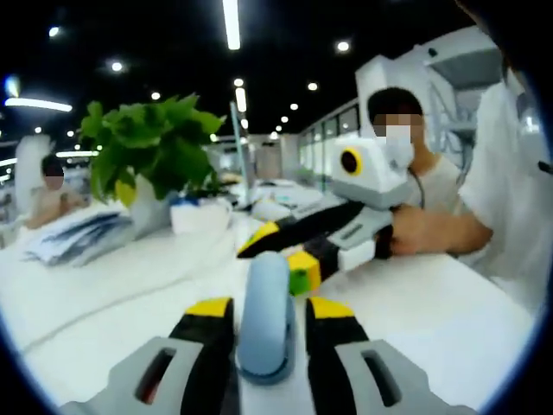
Looking at this photo, is the leafy green plant at (151, 143) farther from the camera than the white pot at (149, 206)? -> No
Looking at this photo, is the point at (338, 193) farther from the camera than the point at (290, 188)? -> No
Looking at this photo, is the point at (190, 144) farther from the camera than the point at (339, 352)? -> Yes
Looking at this photo, is the point at (192, 213) farther from the camera than the point at (283, 345)? -> Yes
From this vantage point, how far off is the point at (400, 143)? -> About 13.5 centimeters
Kindly provide the distance between the leafy green plant at (151, 143) and the white pot at (149, 206). -> About 15.0 centimeters
